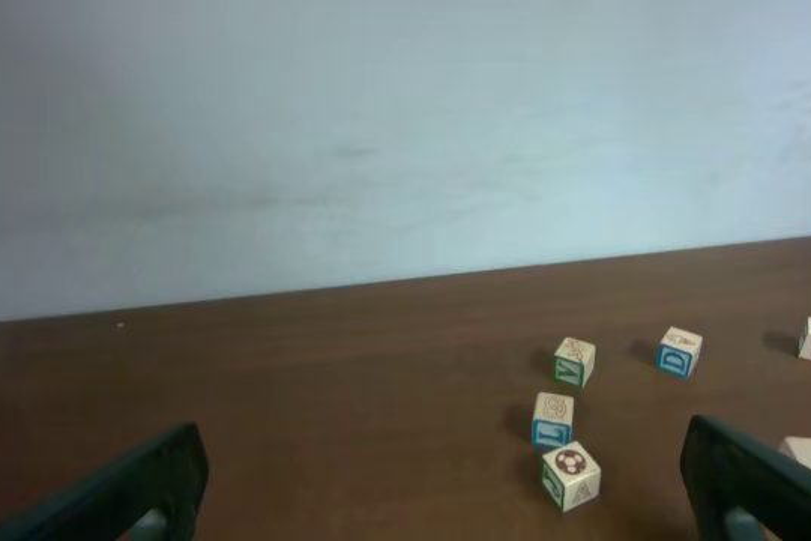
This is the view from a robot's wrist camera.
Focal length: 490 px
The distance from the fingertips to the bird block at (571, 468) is 28.1 centimeters.
